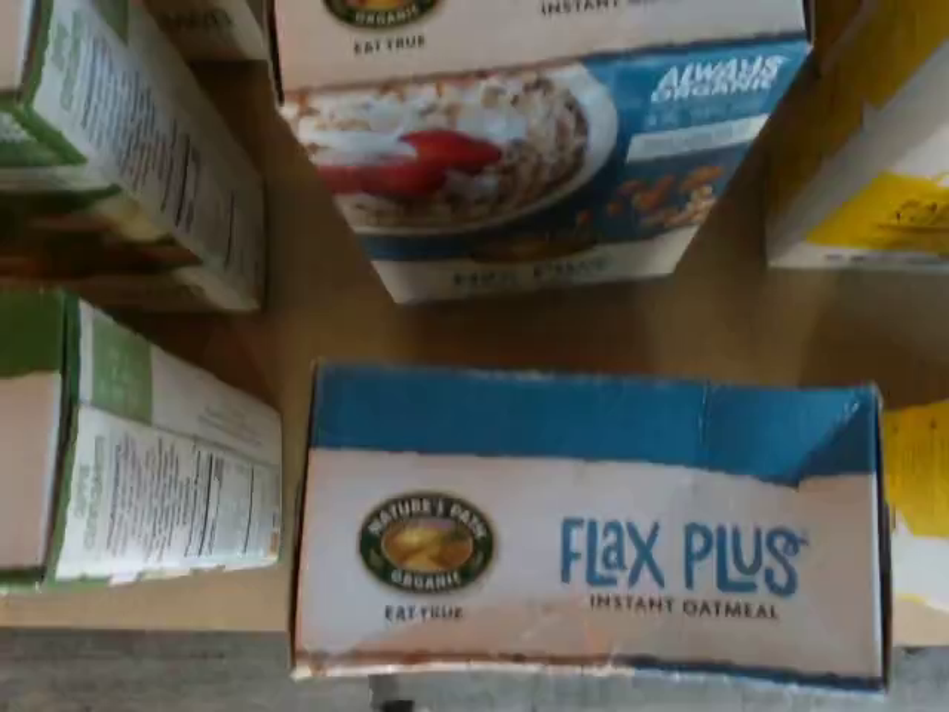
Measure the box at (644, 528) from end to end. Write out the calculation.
True size ≈ 12.5 cm
Endpoints: (302, 520), (885, 534)
Apparent size = √((885 − 302)² + (534 − 520)²) = 583 px
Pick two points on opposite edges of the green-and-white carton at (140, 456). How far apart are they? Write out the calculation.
True size ≈ 6.4 cm
Endpoints: (140, 335), (140, 577)
Apparent size = 577 − 335 = 242 px
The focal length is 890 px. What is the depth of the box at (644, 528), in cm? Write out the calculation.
Depth = focal length × true size / apparent size = 890 × 12.5 / 583 = 19.1 cm
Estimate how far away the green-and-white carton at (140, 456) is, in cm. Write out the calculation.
Depth = focal length × true size / apparent size = 890 × 6.4 / 242 = 23.5 cm
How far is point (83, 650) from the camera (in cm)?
46.5
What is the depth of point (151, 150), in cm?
28.5
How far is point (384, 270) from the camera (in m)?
0.349
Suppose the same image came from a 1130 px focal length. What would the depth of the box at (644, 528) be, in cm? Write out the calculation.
Depth = focal length × true size / apparent size = 1130 × 12.5 / 583 = 24.2 cm
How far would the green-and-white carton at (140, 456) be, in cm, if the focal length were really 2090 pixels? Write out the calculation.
Depth = focal length × true size / apparent size = 2090 × 6.4 / 242 = 55.3 cm
